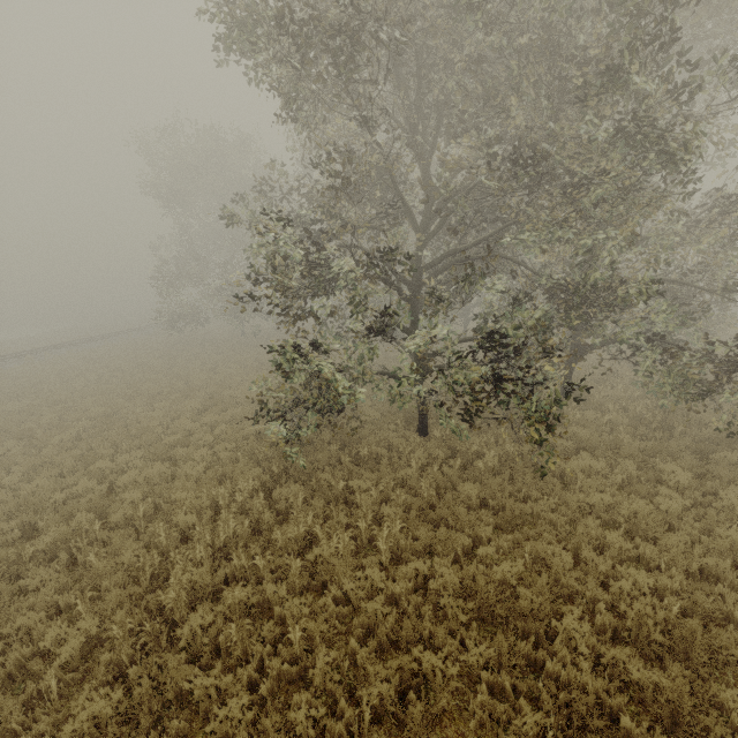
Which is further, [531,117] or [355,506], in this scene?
[531,117]

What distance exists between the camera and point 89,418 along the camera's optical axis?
1603 centimetres

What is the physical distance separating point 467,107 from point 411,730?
12165 millimetres

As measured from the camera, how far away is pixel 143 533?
27.8ft

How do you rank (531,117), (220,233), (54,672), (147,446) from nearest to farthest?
(54,672)
(531,117)
(147,446)
(220,233)

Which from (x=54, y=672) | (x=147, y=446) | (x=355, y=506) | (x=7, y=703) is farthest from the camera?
(x=147, y=446)

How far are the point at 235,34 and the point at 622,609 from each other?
12408mm

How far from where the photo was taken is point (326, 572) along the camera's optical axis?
22.7 feet

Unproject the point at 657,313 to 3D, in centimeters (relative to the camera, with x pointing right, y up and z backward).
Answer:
(676, 131, -864)

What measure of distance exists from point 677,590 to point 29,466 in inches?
655

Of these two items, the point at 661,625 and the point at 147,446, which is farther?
the point at 147,446

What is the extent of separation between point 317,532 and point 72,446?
1090 centimetres

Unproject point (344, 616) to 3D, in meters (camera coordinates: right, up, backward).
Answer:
(-0.42, -4.18, -6.24)

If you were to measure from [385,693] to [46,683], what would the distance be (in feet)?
15.8

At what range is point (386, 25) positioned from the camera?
6.64 m

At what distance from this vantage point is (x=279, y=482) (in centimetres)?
967

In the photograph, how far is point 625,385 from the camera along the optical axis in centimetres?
1573

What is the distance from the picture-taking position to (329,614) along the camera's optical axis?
6.12m

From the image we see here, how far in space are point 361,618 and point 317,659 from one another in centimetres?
96

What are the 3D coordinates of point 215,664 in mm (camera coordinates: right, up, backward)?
(-2348, -4512, -5629)

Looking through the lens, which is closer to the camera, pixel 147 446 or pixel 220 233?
pixel 147 446

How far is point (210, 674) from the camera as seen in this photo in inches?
196

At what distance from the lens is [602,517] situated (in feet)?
26.3
